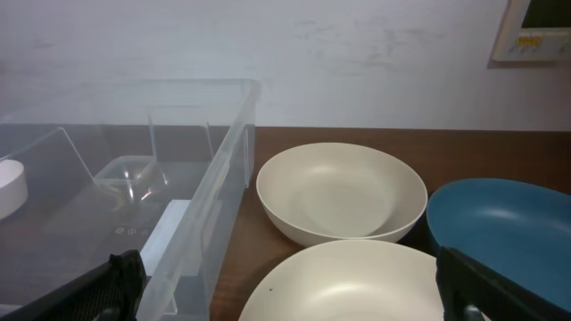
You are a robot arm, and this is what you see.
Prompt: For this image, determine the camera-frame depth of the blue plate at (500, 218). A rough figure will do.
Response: about 0.34 meters

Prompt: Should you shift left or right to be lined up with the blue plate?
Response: right

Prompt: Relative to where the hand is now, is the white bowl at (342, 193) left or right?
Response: right

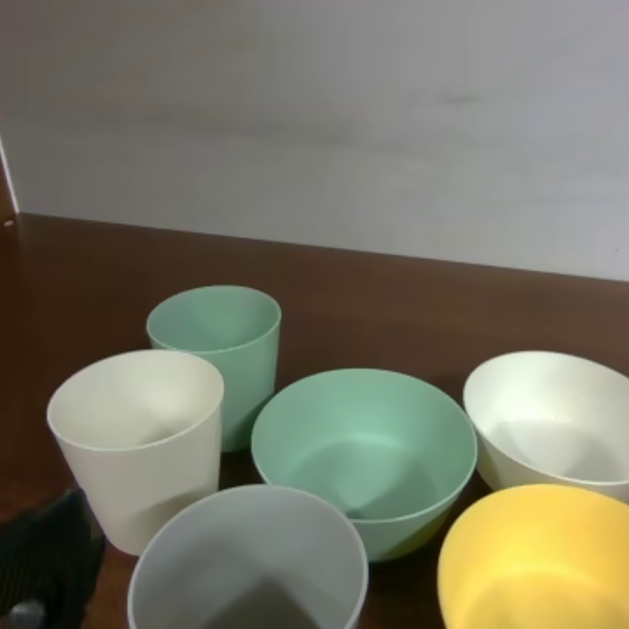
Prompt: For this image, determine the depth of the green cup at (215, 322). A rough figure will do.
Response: about 0.37 meters

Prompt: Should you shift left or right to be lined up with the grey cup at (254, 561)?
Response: left

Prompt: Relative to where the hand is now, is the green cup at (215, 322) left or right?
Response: left

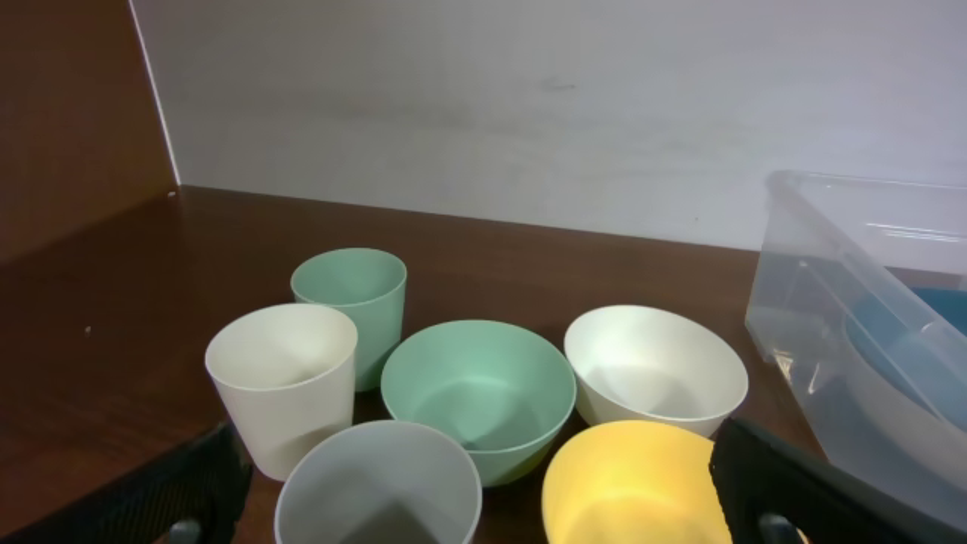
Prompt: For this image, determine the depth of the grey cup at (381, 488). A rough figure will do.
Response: about 0.23 meters

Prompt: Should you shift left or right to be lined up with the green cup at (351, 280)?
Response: left

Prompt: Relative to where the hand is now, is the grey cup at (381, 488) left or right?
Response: left

